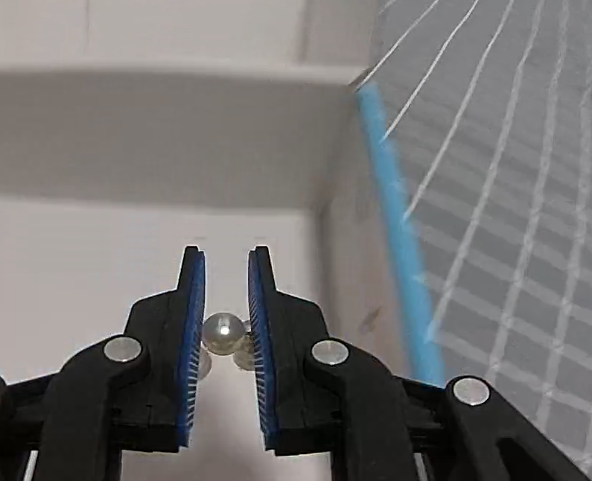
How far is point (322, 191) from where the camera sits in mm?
308

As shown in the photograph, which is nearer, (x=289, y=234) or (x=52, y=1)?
(x=289, y=234)

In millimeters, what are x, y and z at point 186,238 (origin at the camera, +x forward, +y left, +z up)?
(306, 74, 0)

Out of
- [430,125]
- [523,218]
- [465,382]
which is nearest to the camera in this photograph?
[465,382]

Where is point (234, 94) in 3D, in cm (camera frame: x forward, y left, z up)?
(23.4, 3.2, 7.7)

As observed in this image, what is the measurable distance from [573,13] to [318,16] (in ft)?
1.905

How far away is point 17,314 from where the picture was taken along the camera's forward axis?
0.836ft

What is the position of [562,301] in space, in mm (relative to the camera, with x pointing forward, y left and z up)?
(318, -210, -58)

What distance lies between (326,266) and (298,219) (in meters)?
0.042

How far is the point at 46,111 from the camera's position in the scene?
0.756ft

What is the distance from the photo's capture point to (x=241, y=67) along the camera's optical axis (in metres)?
0.226

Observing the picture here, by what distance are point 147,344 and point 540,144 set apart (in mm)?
459

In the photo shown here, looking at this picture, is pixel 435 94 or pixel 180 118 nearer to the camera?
pixel 180 118

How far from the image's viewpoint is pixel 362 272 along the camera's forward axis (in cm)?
22.8

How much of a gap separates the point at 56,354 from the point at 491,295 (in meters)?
0.293

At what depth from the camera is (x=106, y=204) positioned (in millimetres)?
307

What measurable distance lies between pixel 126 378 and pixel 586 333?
35.0 centimetres

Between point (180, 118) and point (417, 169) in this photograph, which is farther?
point (417, 169)

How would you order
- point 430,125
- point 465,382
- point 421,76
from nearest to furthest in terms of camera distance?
point 465,382, point 430,125, point 421,76

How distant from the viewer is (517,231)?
1.155 feet

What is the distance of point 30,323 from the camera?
0.254 meters

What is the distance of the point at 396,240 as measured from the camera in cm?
18.6

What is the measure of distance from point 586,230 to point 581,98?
234 millimetres
